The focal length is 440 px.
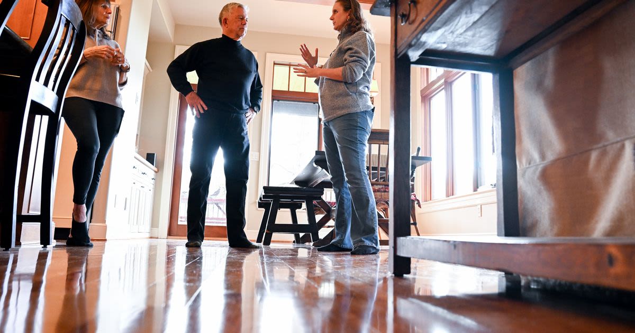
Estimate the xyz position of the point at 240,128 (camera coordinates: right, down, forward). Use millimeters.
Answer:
(-409, -201, 2322)

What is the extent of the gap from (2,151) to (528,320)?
83.6 inches

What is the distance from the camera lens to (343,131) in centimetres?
196

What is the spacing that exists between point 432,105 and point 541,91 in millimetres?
5347

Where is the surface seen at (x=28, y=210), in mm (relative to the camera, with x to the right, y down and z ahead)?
(-1351, 206, 2043)

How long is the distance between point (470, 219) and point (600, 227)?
395 cm

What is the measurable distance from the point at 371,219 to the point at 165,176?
14.8ft

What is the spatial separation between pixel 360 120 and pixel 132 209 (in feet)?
11.1

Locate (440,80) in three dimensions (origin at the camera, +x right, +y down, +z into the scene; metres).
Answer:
(1.63, -1.15, 5.84)

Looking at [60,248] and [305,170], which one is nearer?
[60,248]

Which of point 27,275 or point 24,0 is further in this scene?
point 24,0

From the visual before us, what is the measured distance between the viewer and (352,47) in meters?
1.99

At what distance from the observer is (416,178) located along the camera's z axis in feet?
20.8

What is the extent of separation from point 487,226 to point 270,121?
3.25m

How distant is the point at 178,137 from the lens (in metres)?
5.98

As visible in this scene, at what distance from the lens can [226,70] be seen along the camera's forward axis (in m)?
2.32

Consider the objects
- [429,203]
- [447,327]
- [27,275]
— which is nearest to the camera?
[447,327]

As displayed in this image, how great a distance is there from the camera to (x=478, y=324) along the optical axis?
44cm

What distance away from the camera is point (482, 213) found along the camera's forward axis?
441 centimetres

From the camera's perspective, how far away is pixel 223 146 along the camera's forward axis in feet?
7.70

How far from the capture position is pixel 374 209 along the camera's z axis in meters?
1.91

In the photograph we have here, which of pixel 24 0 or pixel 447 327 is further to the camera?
pixel 24 0

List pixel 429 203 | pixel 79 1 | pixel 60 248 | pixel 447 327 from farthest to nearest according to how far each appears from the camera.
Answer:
1. pixel 429 203
2. pixel 79 1
3. pixel 60 248
4. pixel 447 327
